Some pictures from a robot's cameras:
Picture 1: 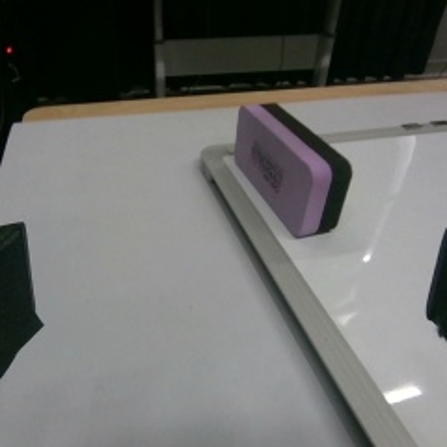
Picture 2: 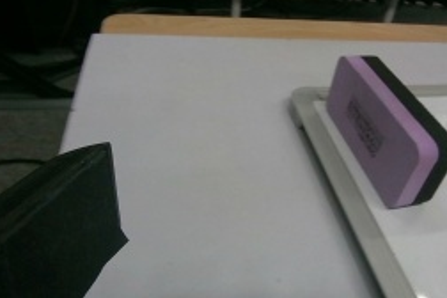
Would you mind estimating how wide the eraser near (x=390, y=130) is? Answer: 2.2 inches
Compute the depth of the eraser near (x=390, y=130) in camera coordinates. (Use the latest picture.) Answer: 9.1 inches
